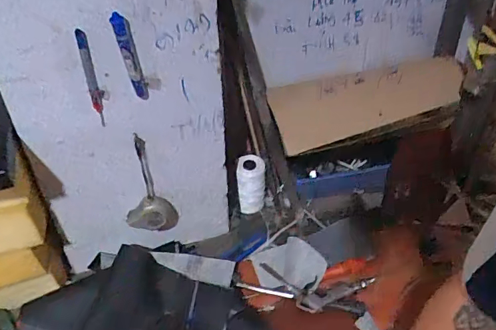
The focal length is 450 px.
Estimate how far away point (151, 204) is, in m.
0.802
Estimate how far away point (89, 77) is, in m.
0.673
